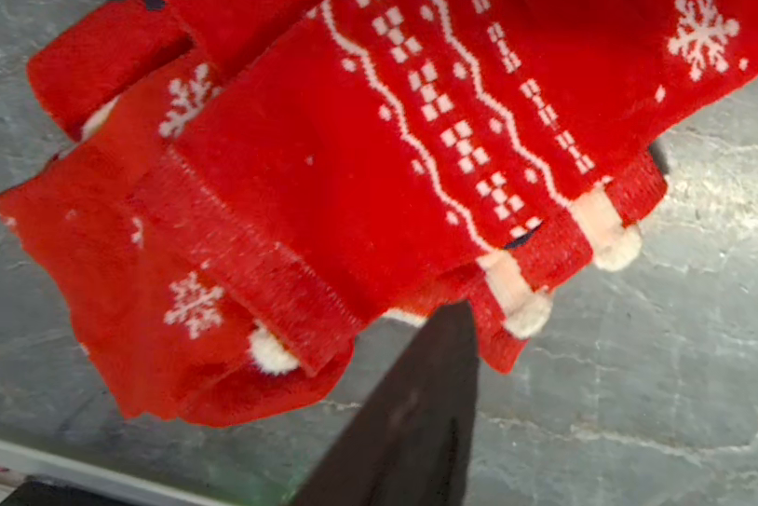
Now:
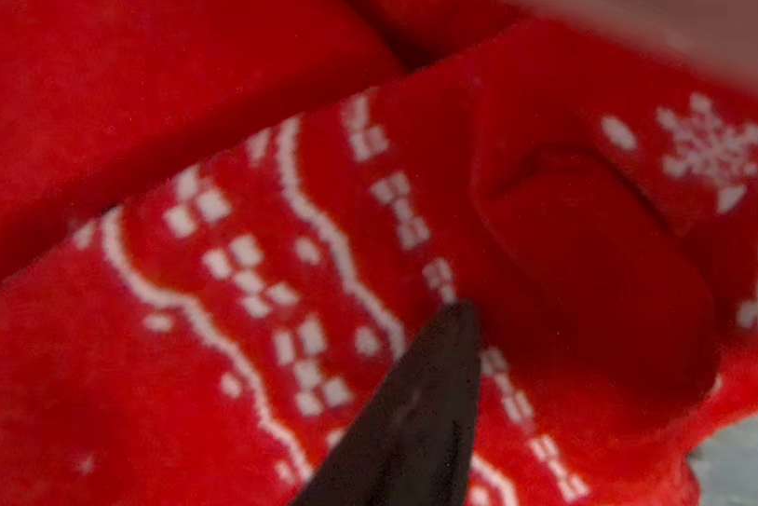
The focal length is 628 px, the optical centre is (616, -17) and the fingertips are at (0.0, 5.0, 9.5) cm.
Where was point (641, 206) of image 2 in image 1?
out of view
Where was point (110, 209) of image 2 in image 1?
out of view
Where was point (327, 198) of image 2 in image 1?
out of view
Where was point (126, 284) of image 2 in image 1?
[332, 38]
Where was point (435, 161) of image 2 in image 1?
out of view
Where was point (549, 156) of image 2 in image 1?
out of view
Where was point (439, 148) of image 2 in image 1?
out of view
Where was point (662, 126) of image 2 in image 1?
out of view
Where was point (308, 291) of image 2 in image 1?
[426, 42]
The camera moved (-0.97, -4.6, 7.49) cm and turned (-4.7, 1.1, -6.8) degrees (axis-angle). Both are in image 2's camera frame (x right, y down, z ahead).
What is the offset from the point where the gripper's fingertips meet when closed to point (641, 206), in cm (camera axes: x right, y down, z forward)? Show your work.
Same point in image 1: out of view, so can't triangulate
Depth ≈ 8.7 cm
Right of the camera ≈ 0.3 cm
Down from the camera ≈ 2.9 cm
From the fingertips = (right, down, depth) − fingertips = (0.3, 2.9, 8.7) − (0.0, 5.0, 9.5) = (0.3, -2.1, -0.8) cm
Would closing now pinch that exact spot? no
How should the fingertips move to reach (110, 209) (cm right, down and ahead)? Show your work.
Same point in image 1: out of view, so can't triangulate
Depth ≈ 8.6 cm
Right of the camera ≈ -7.0 cm
Down from the camera ≈ 2.9 cm
From the fingertips = (right, down, depth) − fingertips = (-7.0, 2.9, 8.6) − (0.0, 5.0, 9.5) = (-7.0, -2.1, -0.9) cm
Would closing now pinch that exact spot? no
